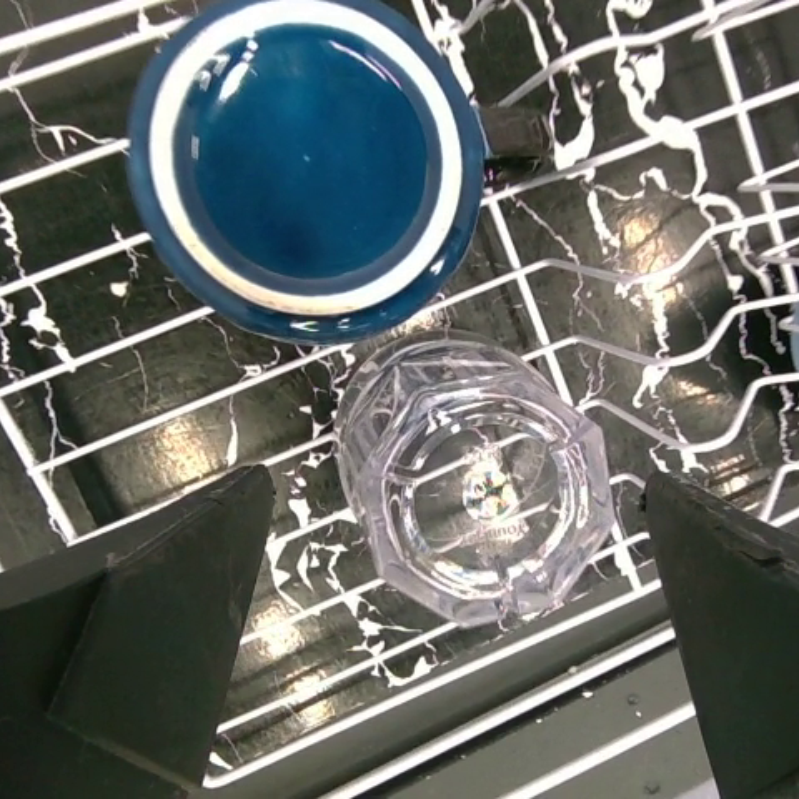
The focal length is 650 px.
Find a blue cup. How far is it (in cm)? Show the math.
Location: (312, 157)
Edge pixels: (159, 53), (451, 268)
Apparent size = sqrt((451 - 159)^2 + (268 - 53)^2) = 363 px
Actual size ≈ 8.0 cm
Depth = focal length * actual size / apparent size = 650 * 8.0 / 363 = 14.3 cm
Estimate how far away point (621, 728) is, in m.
0.298
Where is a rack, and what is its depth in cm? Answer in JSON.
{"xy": [120, 29], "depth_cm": 23.6}
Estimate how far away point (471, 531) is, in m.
0.166
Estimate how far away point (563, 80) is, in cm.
26.8
